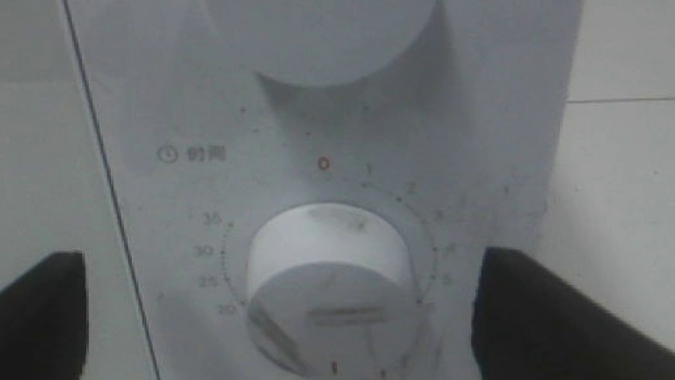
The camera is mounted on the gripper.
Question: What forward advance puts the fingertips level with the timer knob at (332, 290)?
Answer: about 9 mm

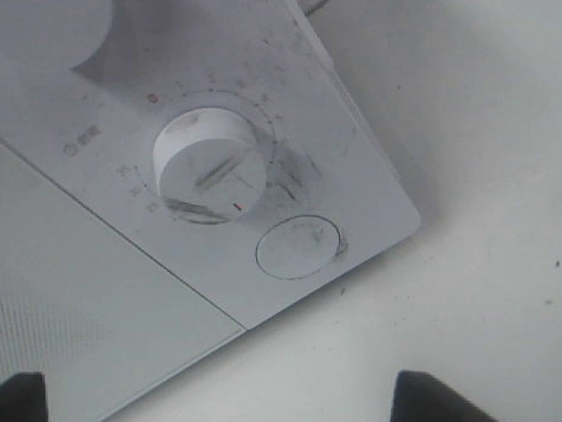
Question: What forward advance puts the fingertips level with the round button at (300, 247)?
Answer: about 126 mm

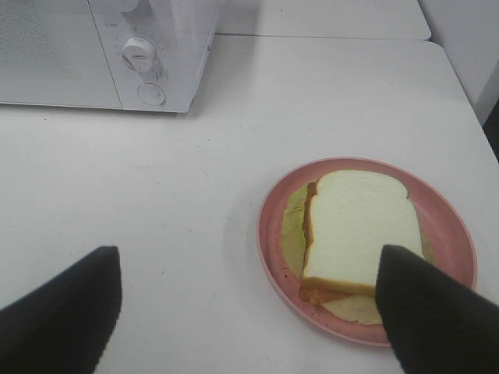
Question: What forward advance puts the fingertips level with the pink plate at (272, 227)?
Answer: about 263 mm

